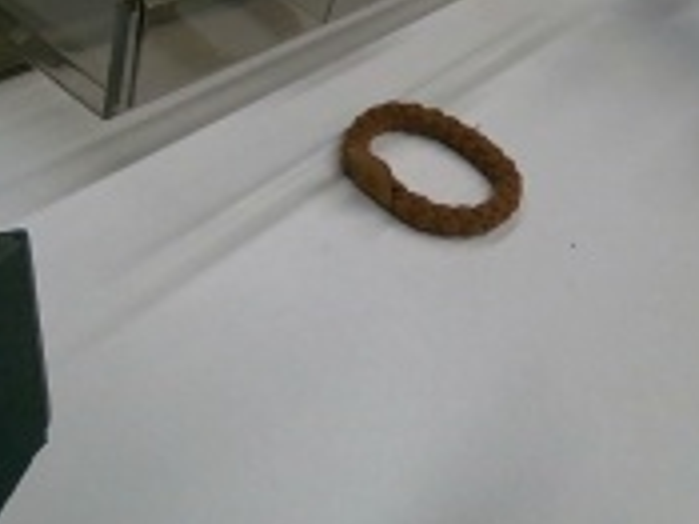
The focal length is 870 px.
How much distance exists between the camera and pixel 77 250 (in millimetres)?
212

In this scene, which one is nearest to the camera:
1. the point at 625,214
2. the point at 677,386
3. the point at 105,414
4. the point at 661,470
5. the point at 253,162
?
the point at 105,414

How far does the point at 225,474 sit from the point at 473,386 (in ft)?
0.21

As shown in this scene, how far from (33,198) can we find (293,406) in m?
0.09

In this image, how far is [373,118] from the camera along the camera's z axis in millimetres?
266

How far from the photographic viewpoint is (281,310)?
0.21 metres

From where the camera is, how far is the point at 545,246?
0.831 ft

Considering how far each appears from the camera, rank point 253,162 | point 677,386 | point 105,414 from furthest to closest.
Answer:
point 253,162, point 677,386, point 105,414

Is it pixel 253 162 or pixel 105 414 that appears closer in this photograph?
pixel 105 414

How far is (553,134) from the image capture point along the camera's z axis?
29.8cm

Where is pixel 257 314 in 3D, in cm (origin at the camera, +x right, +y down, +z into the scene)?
(-2.2, 1.2, 21.1)

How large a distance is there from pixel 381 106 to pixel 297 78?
3.3 cm

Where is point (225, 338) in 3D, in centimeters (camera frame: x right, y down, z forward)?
(-2.8, 1.7, 20.4)

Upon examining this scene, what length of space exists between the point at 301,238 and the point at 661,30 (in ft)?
0.76

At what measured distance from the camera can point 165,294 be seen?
0.21 m

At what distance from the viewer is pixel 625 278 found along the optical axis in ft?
0.82

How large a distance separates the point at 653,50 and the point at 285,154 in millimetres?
192

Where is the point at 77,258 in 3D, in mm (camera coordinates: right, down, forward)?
(-65, -1, 210)

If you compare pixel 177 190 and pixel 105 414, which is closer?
pixel 105 414

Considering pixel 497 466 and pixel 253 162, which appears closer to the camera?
pixel 497 466

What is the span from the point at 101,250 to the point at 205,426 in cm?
5.5

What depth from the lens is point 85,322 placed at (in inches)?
7.81

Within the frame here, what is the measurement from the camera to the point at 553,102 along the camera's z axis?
31.2 centimetres
